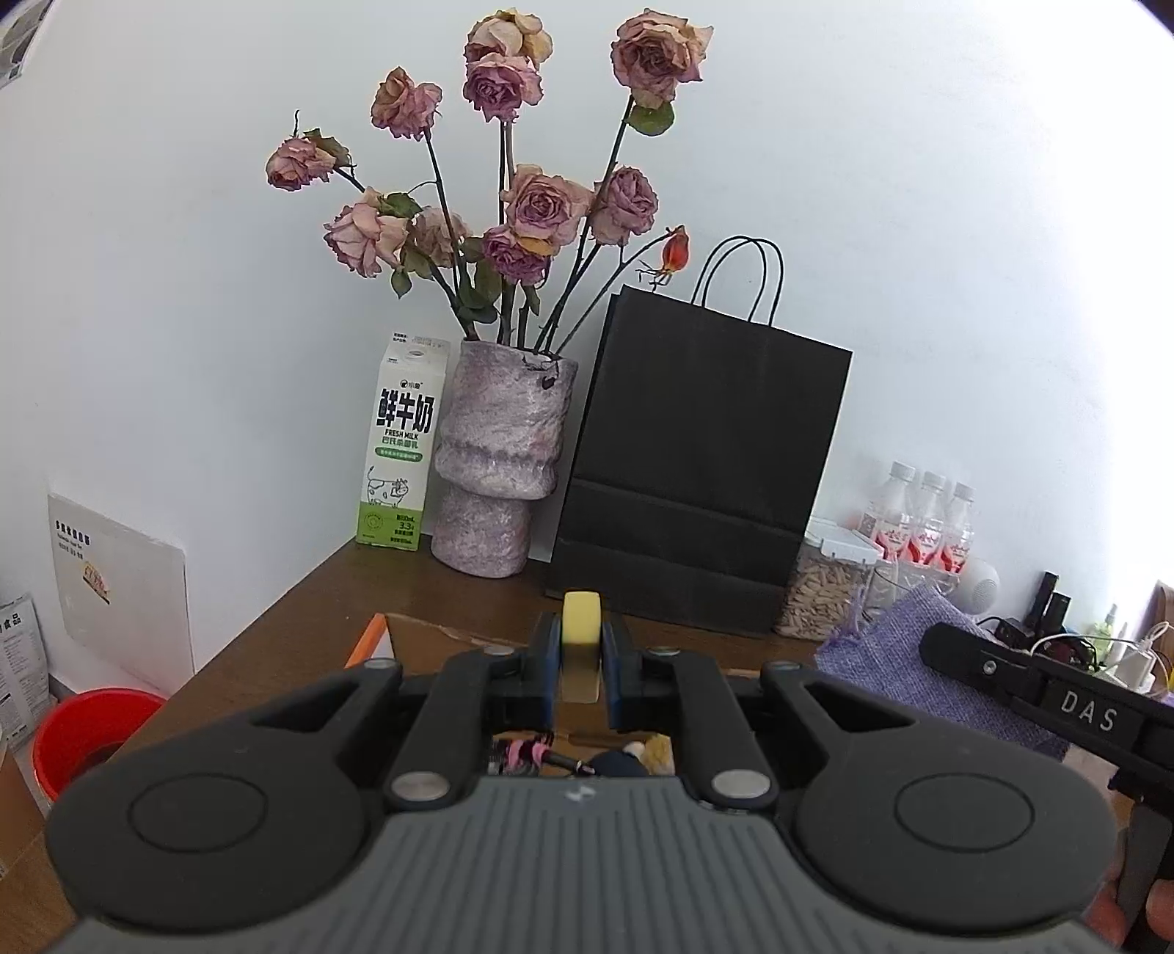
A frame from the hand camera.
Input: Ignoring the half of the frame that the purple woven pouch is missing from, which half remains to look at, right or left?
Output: Right.
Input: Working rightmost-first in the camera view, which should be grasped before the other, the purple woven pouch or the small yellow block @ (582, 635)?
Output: The purple woven pouch.
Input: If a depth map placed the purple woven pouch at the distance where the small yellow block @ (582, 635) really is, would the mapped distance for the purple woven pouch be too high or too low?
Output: Too low.
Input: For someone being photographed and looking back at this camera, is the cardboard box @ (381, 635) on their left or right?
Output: Right.
